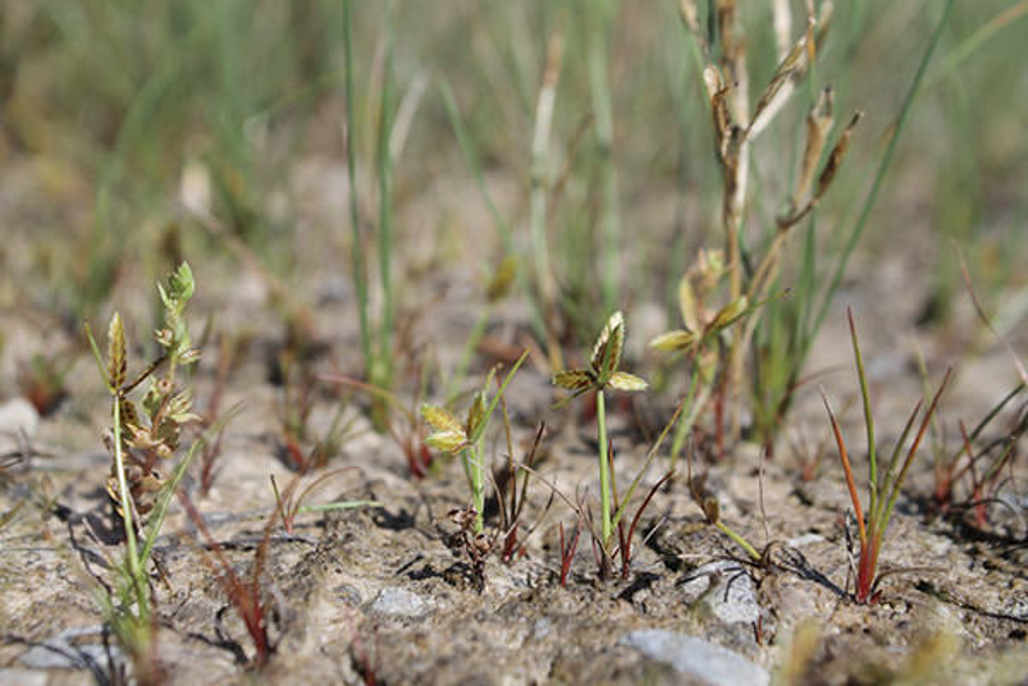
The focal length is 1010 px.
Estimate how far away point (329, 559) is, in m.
0.145
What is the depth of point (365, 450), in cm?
18.3
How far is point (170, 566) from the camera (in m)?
0.143
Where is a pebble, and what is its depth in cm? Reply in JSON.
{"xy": [69, 650], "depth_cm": 12.7}
